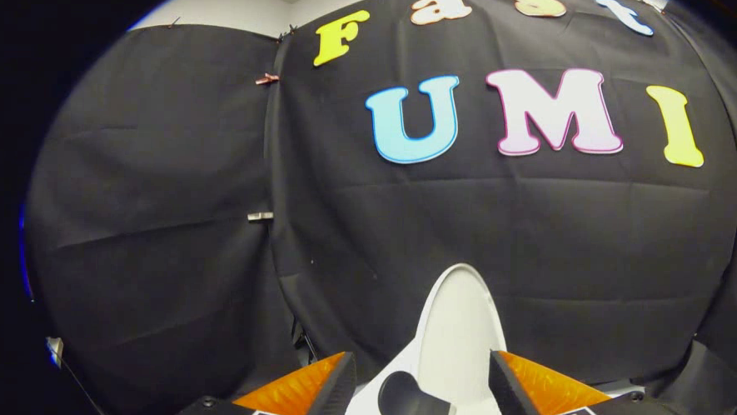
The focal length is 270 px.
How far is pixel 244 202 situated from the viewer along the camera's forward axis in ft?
3.70

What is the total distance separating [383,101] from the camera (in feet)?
2.97

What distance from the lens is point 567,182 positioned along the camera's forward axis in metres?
0.60

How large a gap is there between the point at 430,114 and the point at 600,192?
1.898 ft

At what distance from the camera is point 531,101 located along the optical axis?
0.65m

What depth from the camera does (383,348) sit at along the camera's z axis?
0.99 meters

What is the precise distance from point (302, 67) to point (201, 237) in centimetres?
98.5

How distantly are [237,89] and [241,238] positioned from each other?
83.5 cm

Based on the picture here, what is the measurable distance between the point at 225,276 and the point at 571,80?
149.6cm

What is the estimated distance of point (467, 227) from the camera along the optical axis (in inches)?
30.07

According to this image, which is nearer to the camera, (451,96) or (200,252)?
(451,96)

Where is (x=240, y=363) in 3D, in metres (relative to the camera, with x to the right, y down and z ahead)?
(-0.654, 0.776, 0.977)

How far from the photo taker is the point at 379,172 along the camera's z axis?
3.001 ft

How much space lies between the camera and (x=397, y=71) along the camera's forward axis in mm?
887

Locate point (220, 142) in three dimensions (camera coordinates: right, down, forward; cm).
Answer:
(-67.2, -35.0, 106.5)

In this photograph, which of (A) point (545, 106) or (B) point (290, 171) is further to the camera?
(B) point (290, 171)

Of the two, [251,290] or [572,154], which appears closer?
[572,154]
